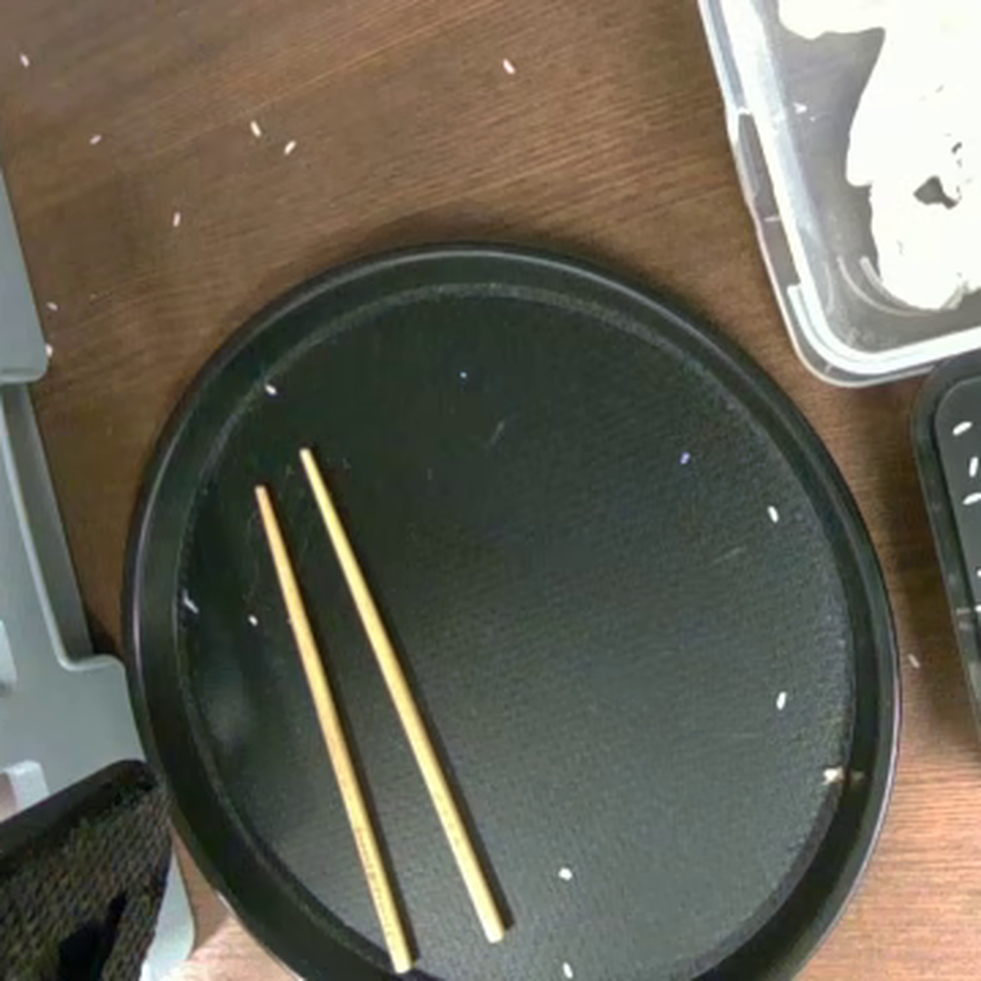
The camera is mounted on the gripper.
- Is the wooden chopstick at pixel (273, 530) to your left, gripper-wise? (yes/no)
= Yes.
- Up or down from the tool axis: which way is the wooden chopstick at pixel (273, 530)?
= down
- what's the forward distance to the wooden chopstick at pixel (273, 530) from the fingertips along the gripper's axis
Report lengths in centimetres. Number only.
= 30.2
